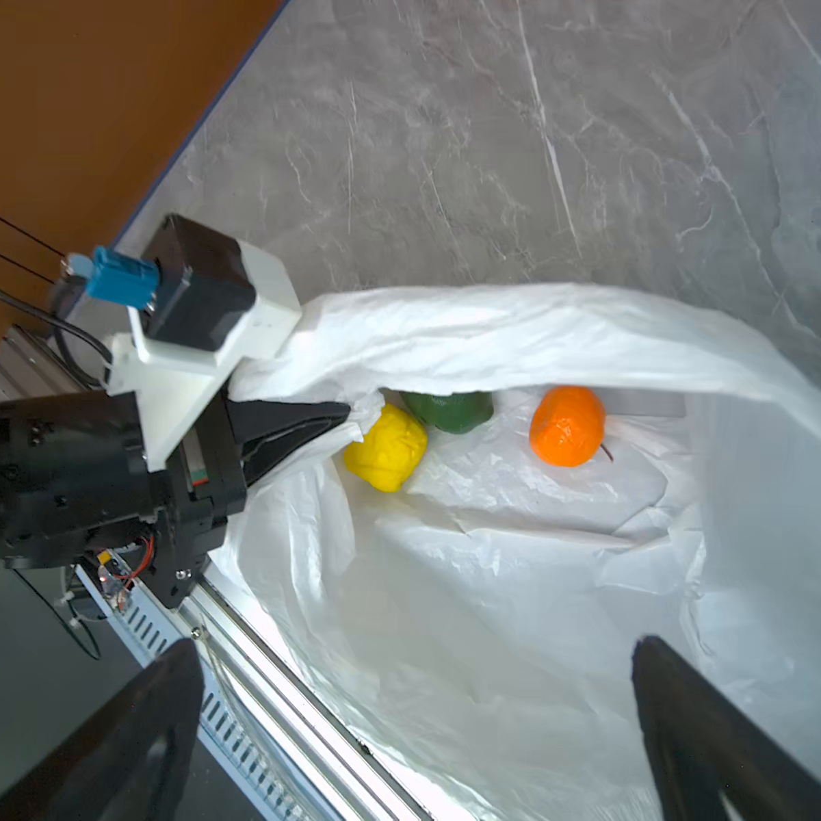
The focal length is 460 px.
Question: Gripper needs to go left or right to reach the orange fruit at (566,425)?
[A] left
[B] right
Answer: B

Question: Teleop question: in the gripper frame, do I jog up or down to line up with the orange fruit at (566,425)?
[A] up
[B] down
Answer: B

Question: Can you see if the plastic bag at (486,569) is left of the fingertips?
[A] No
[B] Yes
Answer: A

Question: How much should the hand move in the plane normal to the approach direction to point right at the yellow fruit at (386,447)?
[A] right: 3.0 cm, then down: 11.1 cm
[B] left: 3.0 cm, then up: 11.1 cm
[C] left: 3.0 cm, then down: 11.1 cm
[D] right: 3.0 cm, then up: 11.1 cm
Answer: C

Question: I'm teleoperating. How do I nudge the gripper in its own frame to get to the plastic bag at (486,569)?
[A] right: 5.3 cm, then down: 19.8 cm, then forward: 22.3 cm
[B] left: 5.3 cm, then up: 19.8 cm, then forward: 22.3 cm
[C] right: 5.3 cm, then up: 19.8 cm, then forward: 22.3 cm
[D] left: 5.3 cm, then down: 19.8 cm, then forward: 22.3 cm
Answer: A

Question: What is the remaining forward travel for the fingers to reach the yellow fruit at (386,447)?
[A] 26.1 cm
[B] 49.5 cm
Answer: A

